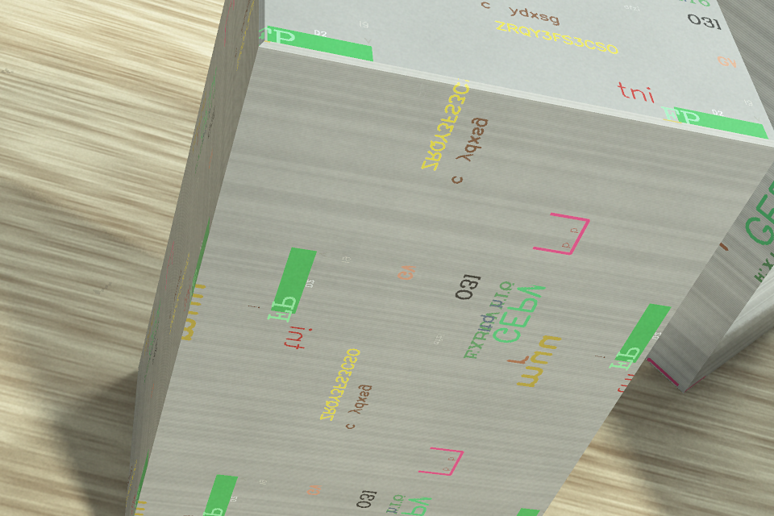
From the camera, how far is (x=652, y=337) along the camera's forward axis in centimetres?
24.9

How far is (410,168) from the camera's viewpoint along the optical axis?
21.4 centimetres

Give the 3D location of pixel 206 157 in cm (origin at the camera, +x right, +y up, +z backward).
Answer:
(-3.5, 1.9, -24.6)

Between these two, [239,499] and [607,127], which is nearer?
[607,127]

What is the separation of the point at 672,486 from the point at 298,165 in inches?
7.80

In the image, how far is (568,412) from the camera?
264 millimetres

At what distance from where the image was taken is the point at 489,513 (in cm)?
28.9

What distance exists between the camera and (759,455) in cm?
38.3

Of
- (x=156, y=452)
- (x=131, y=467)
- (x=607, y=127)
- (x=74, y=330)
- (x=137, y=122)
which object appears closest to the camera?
(x=607, y=127)

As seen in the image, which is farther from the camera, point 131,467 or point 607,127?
point 131,467

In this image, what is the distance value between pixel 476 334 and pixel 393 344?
16 millimetres

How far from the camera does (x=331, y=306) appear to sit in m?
0.237

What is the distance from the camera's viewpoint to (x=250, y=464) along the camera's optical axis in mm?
270

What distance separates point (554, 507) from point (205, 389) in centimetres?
13.3

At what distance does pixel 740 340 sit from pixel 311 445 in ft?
0.605

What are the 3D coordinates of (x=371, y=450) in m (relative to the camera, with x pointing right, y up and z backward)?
(-0.003, -0.041, -0.269)

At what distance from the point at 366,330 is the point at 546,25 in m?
0.066

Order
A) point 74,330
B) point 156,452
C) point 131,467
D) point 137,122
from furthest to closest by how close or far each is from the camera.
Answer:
point 137,122, point 74,330, point 131,467, point 156,452

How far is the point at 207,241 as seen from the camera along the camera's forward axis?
0.223m

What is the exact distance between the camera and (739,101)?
222 millimetres

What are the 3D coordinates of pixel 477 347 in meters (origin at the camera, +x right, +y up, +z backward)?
(0.018, -0.018, -0.248)

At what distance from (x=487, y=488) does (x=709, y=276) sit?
0.401 ft

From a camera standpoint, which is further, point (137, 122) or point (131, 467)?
point (137, 122)
